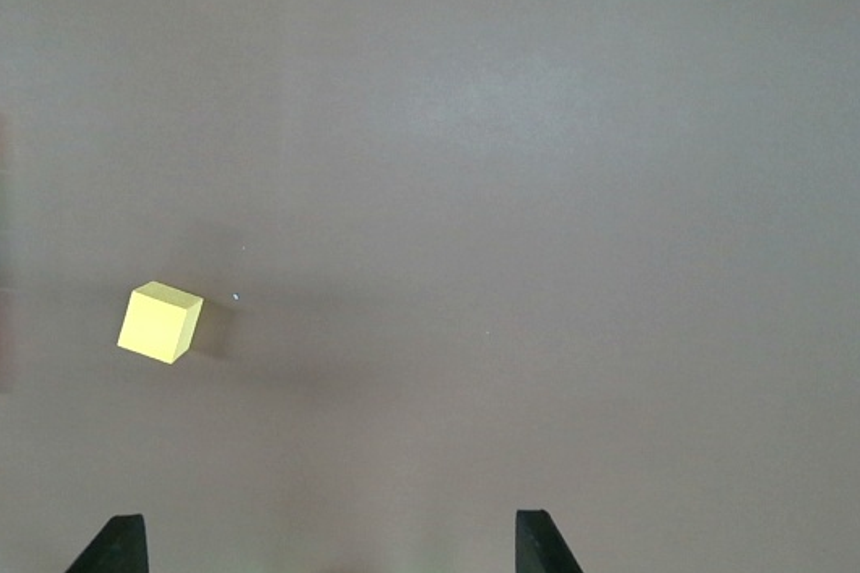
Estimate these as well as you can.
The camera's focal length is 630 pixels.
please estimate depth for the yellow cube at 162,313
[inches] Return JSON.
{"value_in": 25.2}
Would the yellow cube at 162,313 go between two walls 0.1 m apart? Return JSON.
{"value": true}
